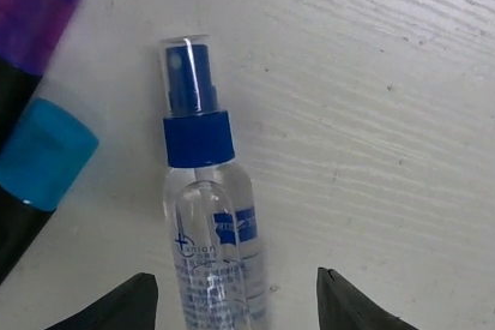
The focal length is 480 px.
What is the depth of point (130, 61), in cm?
16.5
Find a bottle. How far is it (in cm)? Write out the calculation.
Location: (217, 245)
Edge pixels: (169, 225), (254, 209)
Size in the image = √((254 - 169)² + (225 - 209)²) = 86 px
Physical size ≈ 3.0 cm
Distance = focal length × physical size / size in the image = 480 × 3.0 / 86 = 16.7 cm
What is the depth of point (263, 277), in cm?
19.1
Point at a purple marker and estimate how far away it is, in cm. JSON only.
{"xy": [28, 3], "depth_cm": 14.3}
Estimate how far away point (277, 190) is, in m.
0.182
